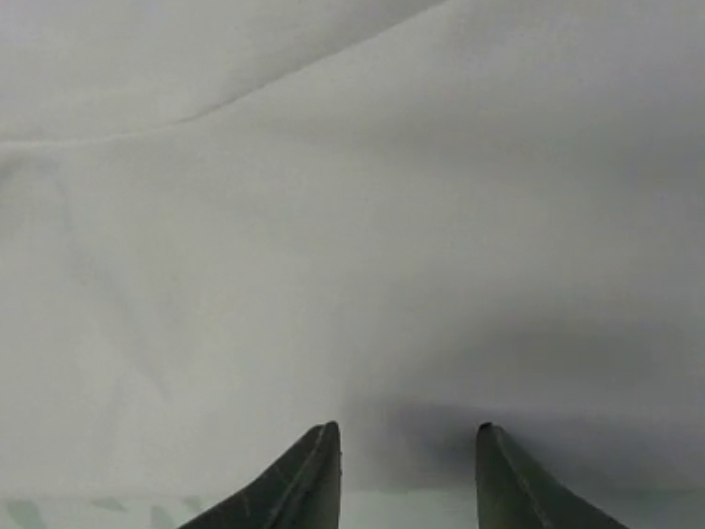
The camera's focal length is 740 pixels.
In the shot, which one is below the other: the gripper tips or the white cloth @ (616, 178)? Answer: the gripper tips
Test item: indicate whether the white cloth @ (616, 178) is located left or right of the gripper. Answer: right
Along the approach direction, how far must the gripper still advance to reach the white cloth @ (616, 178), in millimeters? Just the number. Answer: 25
